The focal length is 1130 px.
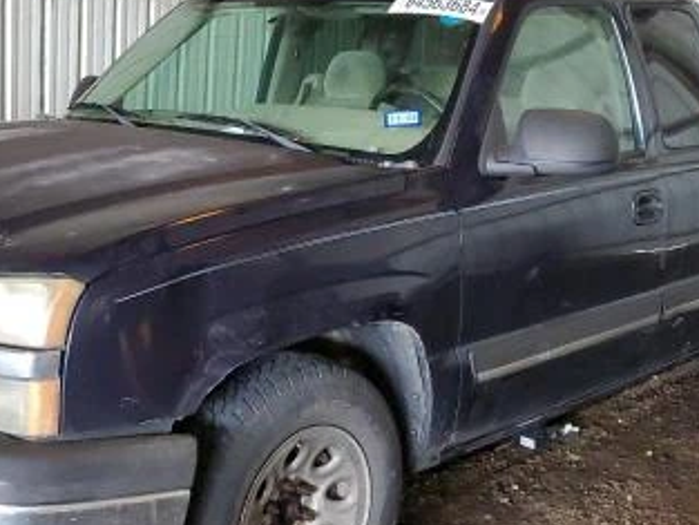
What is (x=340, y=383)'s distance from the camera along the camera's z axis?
2948 millimetres

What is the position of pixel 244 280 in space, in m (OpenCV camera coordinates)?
(-0.25, 0.04, 2.63)

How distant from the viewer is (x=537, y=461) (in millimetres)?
4644

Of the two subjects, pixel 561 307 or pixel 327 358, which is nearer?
pixel 327 358

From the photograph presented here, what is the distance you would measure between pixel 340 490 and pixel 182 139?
1.18 m

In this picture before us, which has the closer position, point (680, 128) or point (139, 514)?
point (139, 514)

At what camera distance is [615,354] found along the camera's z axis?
13.3 feet

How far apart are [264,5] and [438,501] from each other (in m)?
1.90

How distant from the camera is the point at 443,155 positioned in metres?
3.30

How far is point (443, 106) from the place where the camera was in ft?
11.2

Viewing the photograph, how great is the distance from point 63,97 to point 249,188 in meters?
5.33

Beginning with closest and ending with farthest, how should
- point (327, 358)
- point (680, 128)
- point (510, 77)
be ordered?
point (327, 358), point (510, 77), point (680, 128)

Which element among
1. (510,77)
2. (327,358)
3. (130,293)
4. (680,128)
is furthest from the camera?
(680,128)

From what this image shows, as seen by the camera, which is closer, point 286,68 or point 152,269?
point 152,269

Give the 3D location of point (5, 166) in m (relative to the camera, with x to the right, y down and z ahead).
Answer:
(-0.95, -0.27, 3.06)

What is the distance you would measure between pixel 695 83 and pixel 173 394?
2.88m

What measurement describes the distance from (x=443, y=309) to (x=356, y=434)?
1.47ft

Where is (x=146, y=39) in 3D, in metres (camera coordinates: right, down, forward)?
(-0.78, -0.86, 4.32)

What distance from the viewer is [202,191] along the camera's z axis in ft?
9.31

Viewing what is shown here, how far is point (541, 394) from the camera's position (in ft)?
12.3

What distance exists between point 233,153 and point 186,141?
0.77 ft

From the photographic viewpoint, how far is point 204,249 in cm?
257

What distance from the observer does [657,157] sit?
4157 mm
